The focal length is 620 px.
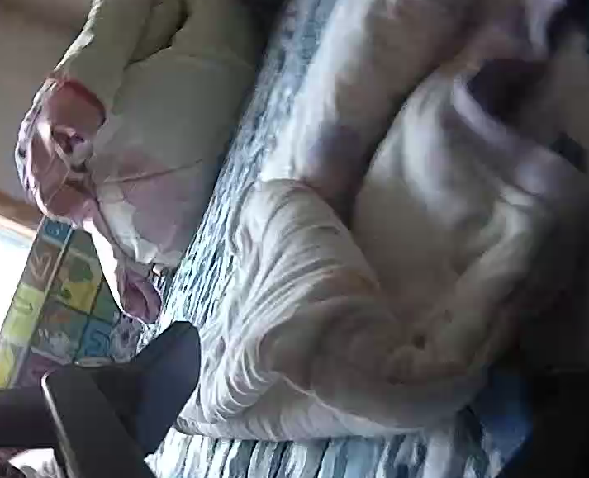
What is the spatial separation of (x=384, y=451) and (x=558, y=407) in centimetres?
11.4

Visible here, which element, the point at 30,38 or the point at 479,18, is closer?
the point at 479,18

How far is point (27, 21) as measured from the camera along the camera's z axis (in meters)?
2.017

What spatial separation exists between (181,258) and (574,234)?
3.704 feet

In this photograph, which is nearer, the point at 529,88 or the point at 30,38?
the point at 529,88

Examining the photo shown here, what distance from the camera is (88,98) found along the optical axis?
3.217 feet

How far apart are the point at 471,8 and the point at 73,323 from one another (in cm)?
174.9

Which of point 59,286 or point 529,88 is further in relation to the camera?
point 59,286

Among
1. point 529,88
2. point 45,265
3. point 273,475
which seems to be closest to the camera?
point 529,88

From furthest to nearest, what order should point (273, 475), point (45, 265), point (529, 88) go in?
point (45, 265), point (273, 475), point (529, 88)

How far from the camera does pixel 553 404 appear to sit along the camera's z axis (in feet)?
0.283

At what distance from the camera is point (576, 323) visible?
0.138 m

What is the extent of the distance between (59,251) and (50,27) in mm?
851

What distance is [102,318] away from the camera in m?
1.796

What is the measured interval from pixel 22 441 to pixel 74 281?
5.957 feet

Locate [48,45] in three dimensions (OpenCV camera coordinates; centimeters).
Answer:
(-88.8, -67.6, 200.9)

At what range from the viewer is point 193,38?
1.073 metres

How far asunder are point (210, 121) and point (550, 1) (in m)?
0.954

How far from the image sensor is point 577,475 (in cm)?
6.9

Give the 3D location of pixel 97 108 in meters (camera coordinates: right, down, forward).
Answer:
(-0.333, -0.215, 0.987)

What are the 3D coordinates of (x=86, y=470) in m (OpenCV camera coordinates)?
(-0.026, 0.029, 0.071)

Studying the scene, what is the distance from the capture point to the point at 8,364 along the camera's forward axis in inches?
65.11

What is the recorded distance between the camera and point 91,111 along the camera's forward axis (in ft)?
3.225
